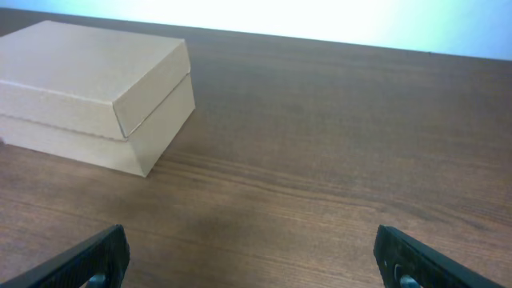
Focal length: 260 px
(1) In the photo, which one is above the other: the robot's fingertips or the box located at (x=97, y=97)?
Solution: The box located at (x=97, y=97)
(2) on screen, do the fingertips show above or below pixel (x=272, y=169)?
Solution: Below
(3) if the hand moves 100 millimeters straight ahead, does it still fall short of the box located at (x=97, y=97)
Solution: Yes
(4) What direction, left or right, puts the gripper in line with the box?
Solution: left
